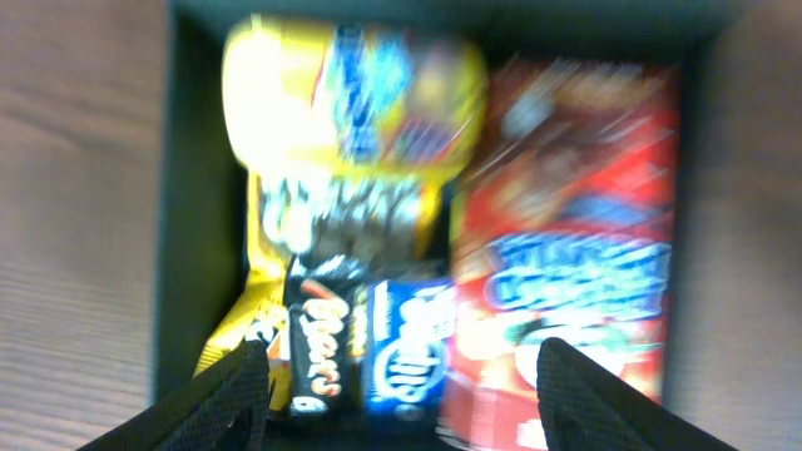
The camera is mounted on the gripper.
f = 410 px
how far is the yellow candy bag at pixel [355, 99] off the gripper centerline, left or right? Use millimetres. left by 15
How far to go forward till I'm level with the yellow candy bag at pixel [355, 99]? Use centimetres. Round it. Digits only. 8
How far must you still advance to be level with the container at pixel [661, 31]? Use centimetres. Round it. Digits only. 8
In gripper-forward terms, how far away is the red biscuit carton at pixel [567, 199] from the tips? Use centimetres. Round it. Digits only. 6
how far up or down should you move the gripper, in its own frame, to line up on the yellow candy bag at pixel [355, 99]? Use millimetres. up by 52
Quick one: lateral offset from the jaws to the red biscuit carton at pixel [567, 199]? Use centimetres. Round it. right by 6
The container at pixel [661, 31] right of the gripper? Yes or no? yes
